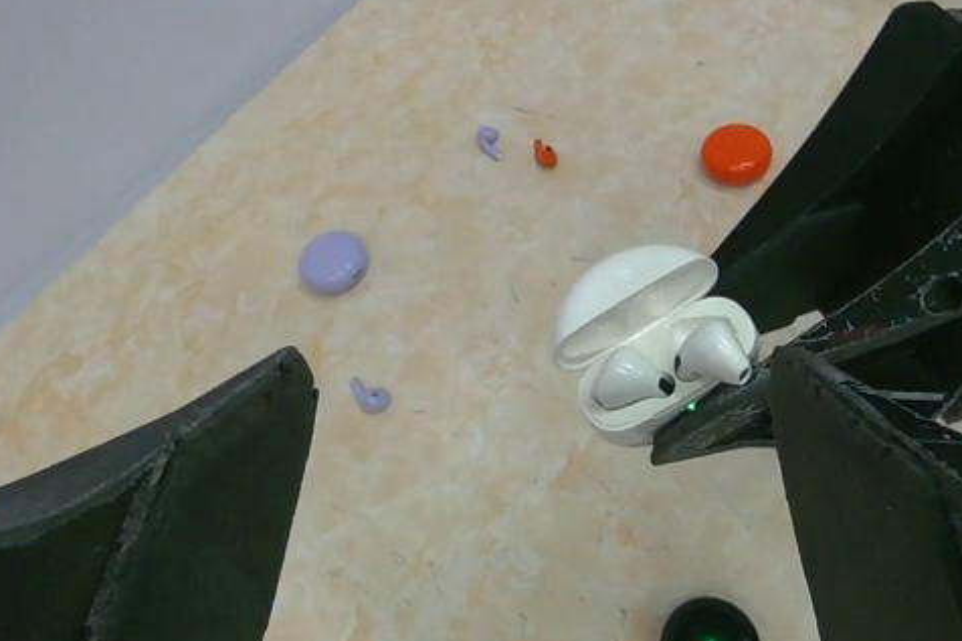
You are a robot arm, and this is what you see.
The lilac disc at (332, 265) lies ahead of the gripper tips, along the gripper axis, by 0.28 metres.
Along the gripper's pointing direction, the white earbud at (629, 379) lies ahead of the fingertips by 0.02 metres.
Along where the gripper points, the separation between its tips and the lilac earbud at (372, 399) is 0.18 metres.
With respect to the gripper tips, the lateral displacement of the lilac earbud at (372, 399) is 0.11 metres to the left.
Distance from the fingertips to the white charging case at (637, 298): 0.05 metres.
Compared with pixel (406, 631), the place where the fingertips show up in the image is higher.
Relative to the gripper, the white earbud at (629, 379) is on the right.
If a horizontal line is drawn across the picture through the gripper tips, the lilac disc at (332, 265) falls above it.
